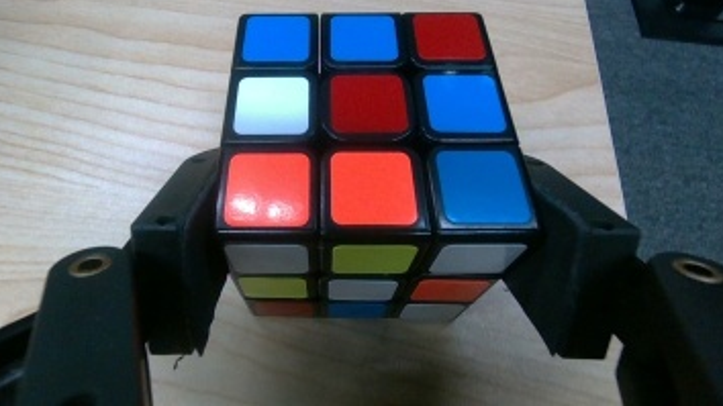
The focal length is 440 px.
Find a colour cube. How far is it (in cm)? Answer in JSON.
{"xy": [378, 215], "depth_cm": 7.2}
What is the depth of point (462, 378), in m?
0.111
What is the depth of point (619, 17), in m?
1.099
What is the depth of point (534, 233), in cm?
7.2
